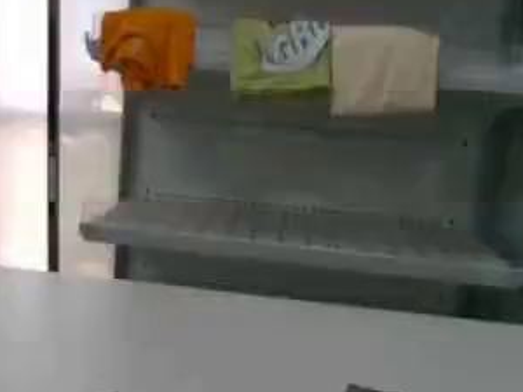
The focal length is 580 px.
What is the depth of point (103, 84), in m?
1.71
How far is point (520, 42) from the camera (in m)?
1.33
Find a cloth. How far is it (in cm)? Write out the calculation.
Location: (384, 56)
Edge pixels: (333, 70), (436, 70)
Span in pixels = 436 − 333 = 103 px
Actual span ≈ 18.6 cm
Distance = focal length × actual span / span in pixels = 580 × 18.6 / 103 = 104.7 cm
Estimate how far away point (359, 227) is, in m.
1.36
